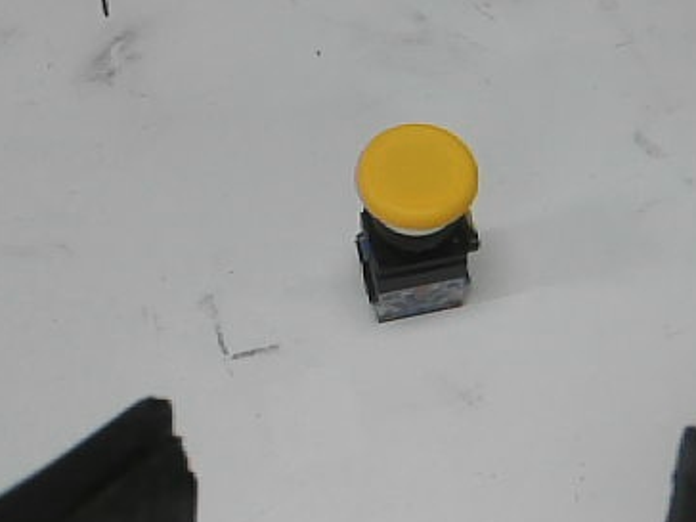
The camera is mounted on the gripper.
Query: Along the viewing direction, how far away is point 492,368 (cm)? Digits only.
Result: 33.4
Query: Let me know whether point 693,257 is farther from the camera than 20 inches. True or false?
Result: false
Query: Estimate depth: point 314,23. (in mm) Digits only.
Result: 415
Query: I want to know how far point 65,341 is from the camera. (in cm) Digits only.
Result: 34.7
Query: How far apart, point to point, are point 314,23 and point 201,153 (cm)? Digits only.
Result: 8.1
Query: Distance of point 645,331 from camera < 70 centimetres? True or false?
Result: true
